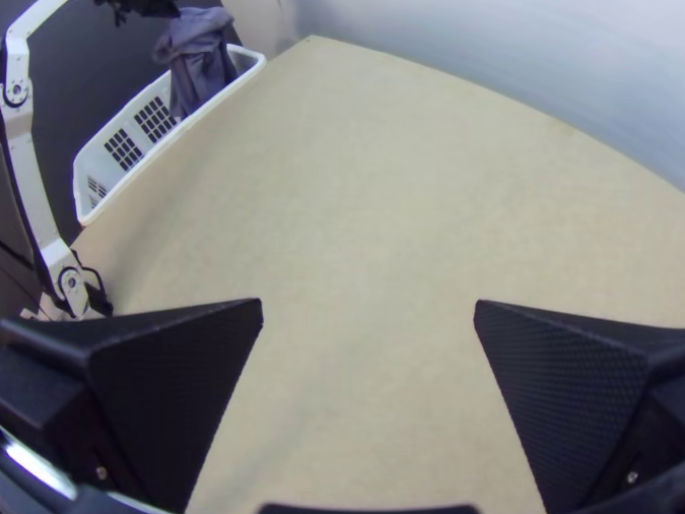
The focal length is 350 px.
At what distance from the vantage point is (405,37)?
0.658m

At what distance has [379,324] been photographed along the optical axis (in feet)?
1.136

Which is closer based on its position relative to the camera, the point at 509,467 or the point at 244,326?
the point at 244,326

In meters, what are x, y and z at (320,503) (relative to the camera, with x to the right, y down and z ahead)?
(-0.027, 0.239, 0.275)

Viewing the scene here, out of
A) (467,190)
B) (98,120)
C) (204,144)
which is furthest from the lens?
(98,120)

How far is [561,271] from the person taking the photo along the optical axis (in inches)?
12.24

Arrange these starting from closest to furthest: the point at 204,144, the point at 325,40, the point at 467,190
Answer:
the point at 467,190 → the point at 204,144 → the point at 325,40

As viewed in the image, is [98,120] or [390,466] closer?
[390,466]

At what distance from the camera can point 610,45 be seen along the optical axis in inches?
12.77

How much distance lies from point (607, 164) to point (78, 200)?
3.294 ft

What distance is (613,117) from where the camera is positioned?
412mm

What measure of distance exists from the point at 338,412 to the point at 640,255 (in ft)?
1.202

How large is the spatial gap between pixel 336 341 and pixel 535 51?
0.549 meters

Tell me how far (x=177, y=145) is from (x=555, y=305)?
68.1 cm

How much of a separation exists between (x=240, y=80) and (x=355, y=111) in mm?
309

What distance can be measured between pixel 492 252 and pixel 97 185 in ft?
3.174

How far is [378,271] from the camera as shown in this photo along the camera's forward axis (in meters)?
0.373

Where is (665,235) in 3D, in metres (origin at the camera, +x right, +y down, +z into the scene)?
(0.378, -0.013, 0.279)

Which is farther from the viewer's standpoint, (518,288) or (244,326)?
(518,288)

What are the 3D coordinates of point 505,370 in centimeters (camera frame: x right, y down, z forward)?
(4.5, 3.3, 8.7)

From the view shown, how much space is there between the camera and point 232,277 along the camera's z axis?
42.3 cm

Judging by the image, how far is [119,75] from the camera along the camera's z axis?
45.30 inches

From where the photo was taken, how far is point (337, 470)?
0.288 meters
